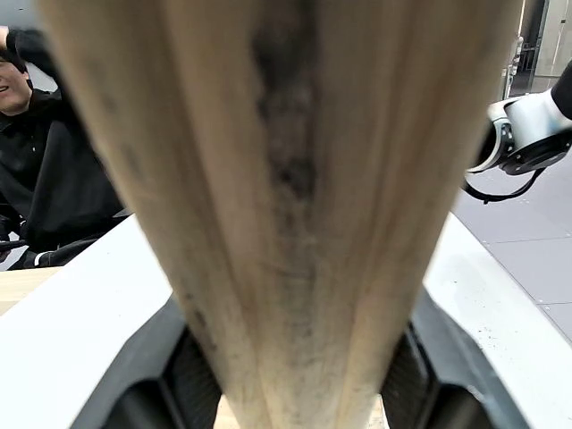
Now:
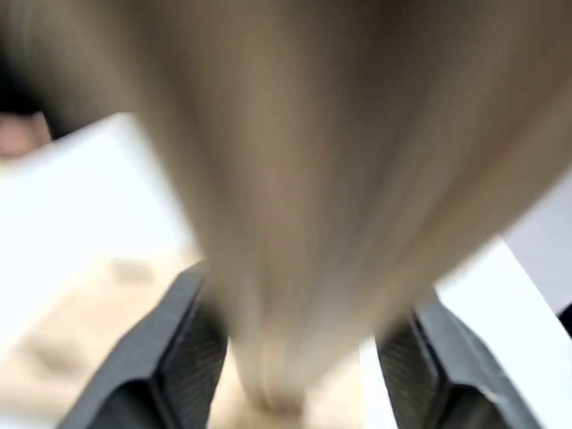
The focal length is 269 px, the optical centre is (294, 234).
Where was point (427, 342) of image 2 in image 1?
on the gripper
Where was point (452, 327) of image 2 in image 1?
on the gripper
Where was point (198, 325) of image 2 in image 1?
on the gripper
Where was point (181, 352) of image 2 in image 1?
on the gripper
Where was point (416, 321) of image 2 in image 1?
on the gripper
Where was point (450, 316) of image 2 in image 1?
on the gripper
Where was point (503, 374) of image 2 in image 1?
on the gripper
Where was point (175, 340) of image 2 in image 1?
on the gripper
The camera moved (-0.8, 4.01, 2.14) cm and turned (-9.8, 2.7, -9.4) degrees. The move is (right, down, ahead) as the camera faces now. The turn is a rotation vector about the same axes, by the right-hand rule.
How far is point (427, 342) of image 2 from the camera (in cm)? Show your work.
In image 1: it moves with the camera, so can't triangulate
Estimated depth: about 5.9 cm
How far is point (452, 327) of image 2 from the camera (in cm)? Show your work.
In image 1: it moves with the camera, so can't triangulate
Estimated depth: about 6.2 cm
